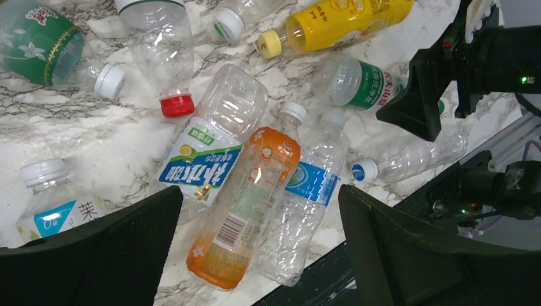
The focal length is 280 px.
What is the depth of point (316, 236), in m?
0.400
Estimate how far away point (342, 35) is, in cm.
34.7
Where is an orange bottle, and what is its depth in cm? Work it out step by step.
Position in the image: (222, 250)
Endpoints: (207, 282), (296, 104)
Span in pixels = sqrt((296 - 207)^2 + (282 - 104)^2) = 199 px
Real span: about 21.5 cm
Distance from the camera = focal length * real span / span in pixels = 280 * 21.5 / 199 = 30.3 cm
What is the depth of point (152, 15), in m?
0.251
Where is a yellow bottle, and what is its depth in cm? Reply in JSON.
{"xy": [333, 22], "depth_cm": 33.2}
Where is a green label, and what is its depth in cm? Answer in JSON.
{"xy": [38, 33], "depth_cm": 21.0}
